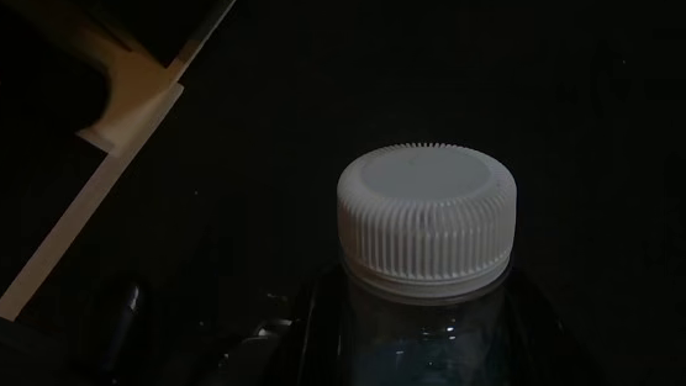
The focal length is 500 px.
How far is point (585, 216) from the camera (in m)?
0.539
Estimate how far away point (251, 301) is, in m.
0.533
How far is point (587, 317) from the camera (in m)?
0.517
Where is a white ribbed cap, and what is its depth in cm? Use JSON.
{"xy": [427, 211], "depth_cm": 6.6}
